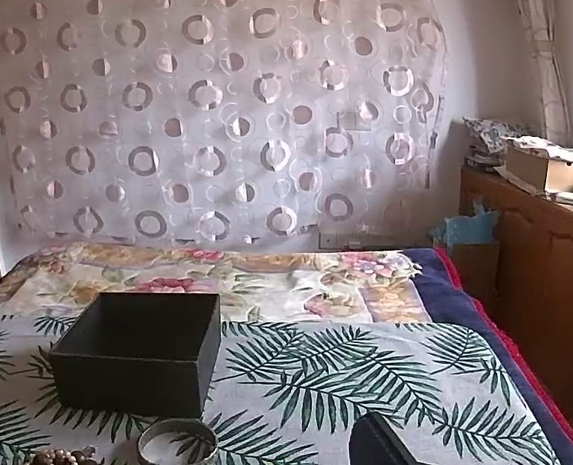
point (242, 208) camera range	2.25 m
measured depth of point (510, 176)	1.83 m
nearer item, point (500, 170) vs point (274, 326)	point (274, 326)
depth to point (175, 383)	0.33 m
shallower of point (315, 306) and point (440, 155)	point (315, 306)
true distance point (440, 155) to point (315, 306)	1.39 m
